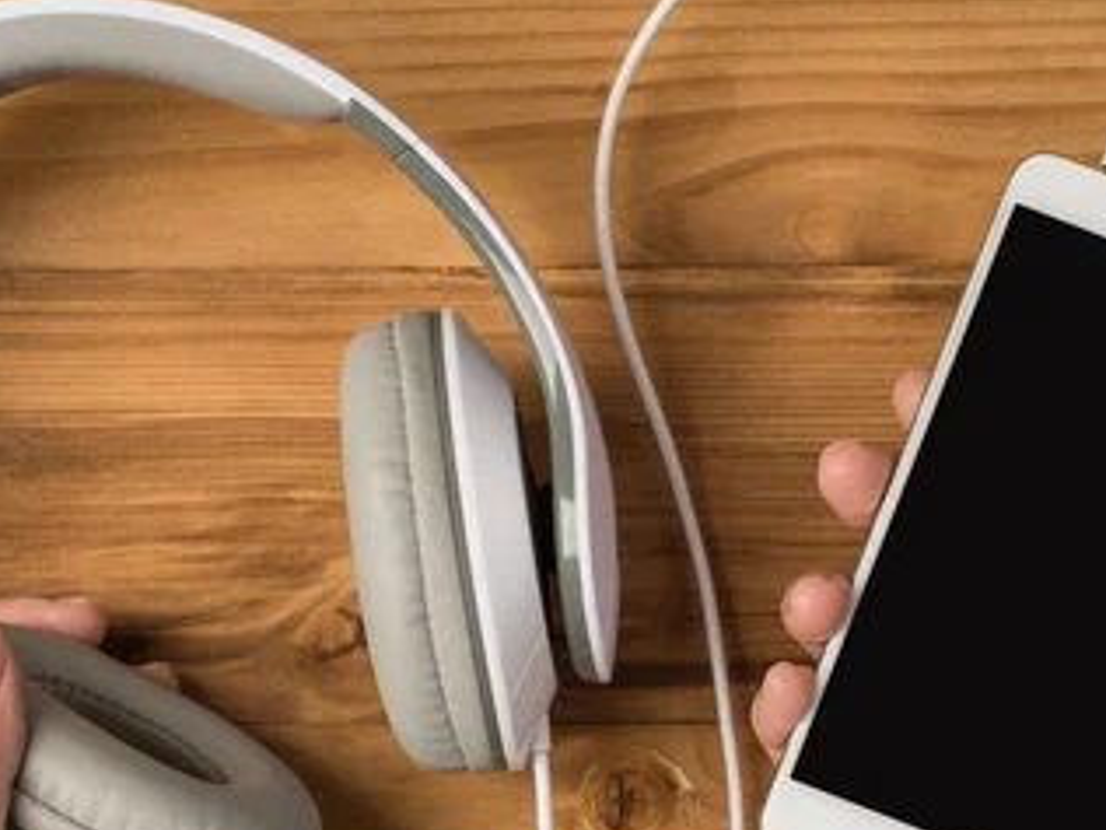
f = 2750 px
(1) Could you estimate how far the headphone ear cushion at pixel 414,548 is from the camera, in inches? Just the number.
Solution: 20.3
(2) How far does the headphone lie from the point of view of this shot, in inches? Just the number.
Solution: 20.9
(3) the depth at the white smartphone at pixel 1065,558, in inches? Just the number.
Solution: 21.5
(4) How far from the camera would you say point 649,285 is, in inches? Just the number.
Solution: 23.3
(5) Report the depth value at point 1041,337. I need it in inches. Just the number.
Solution: 21.4
(6) How far does point 1072,474 lie from the point of view of this shot, in inches? Just the number.
Solution: 21.5
